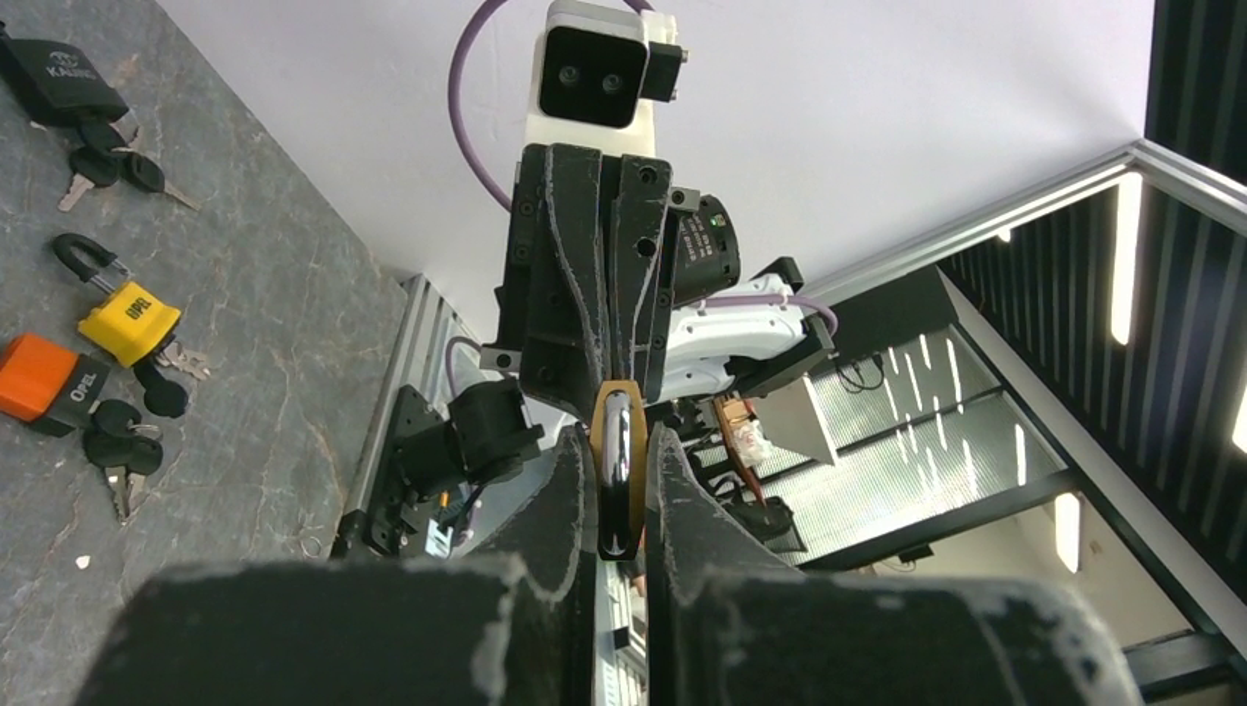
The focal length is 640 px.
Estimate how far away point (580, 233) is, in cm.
24.2
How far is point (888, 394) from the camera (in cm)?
469.9
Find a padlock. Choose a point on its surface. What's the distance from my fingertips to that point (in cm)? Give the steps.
Where the fingertips would meet: pixel (625, 434), depth ~ 14.9 cm
Padlock: pixel (53, 378), depth ~ 33.7 cm
Ahead = object depth - fingertip depth = 33.7 - 14.9 = 18.8 cm
Right of the fingertips ~ -30.9 cm
Down from the fingertips ~ -0.6 cm
Total distance = sqrt(ahead**2 + right**2 + down**2) = sqrt(18.8**2 + (-30.9)**2 + (-0.6)**2) = 36.2 cm
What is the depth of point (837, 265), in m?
0.913
